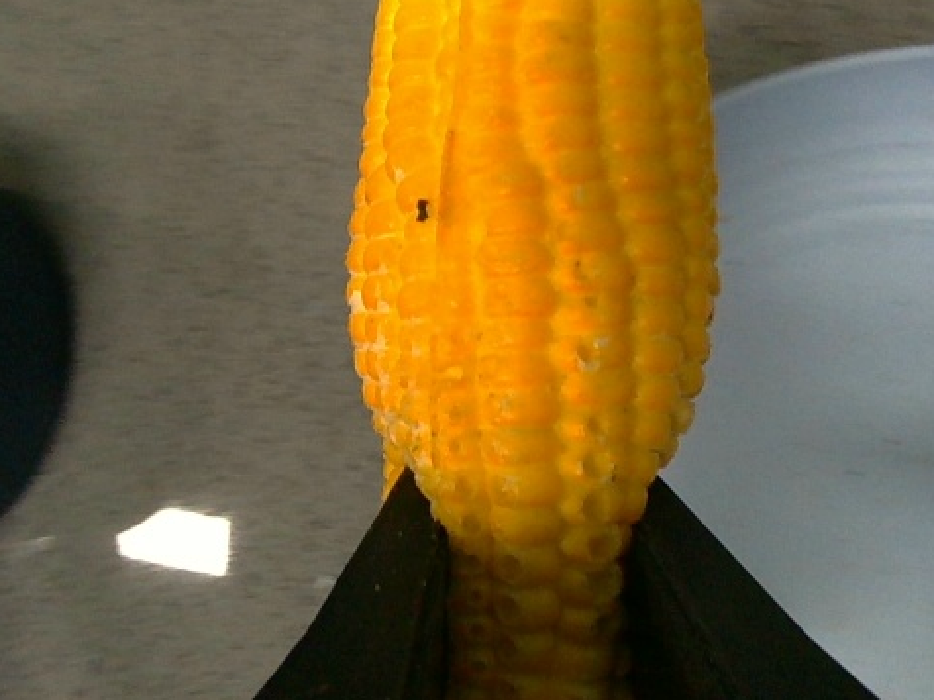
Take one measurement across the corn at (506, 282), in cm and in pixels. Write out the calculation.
Physical size ≈ 4.1 cm
Endpoints: (348, 286), (716, 279)
Apparent size = √((716 - 348)² + (286 - 279)²) = 368 px
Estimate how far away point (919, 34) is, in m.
0.21
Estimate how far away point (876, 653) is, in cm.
18.3
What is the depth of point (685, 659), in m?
0.07
